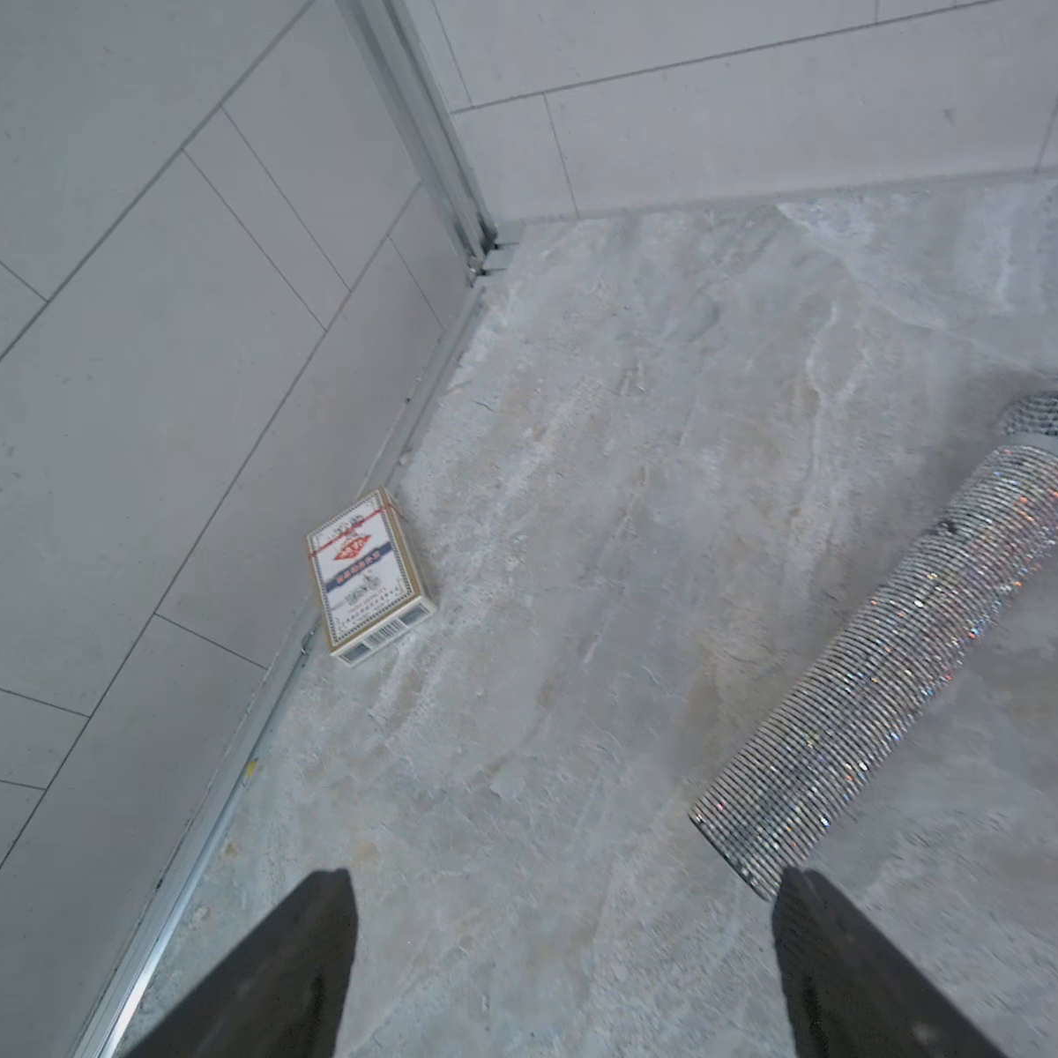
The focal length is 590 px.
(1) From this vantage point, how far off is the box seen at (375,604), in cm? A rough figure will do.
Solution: 32 centimetres.
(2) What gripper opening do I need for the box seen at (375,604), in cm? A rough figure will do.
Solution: 6 centimetres.
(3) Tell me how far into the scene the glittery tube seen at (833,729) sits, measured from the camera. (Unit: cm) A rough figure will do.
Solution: 20 centimetres.
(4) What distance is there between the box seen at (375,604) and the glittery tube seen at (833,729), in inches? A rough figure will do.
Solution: 9 inches.
